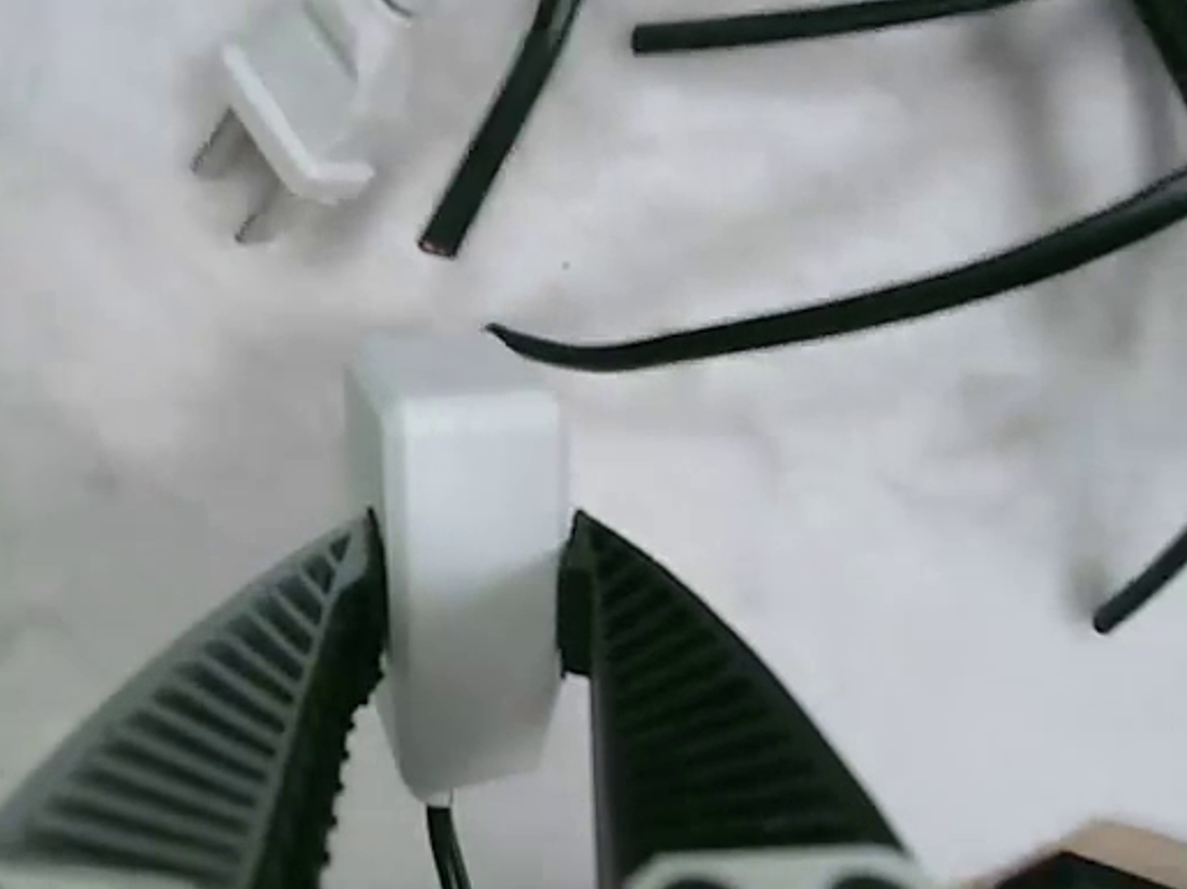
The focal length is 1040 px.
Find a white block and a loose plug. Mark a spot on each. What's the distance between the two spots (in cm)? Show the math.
White block: at (465, 458), depth ≈ 10.9 cm
Loose plug: at (310, 100), depth ≈ 13.5 cm
Difference in the image plane ≈ 4.8 cm
Depth difference = 13.5 − 10.9 = 2.6 cm
Straight-line distance = √(difference in the image plane² + depth difference²) = √(4.8² + 2.6²) = 5.5 cm
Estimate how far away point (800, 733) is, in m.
0.092
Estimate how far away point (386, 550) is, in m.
0.116
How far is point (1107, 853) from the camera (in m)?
0.170
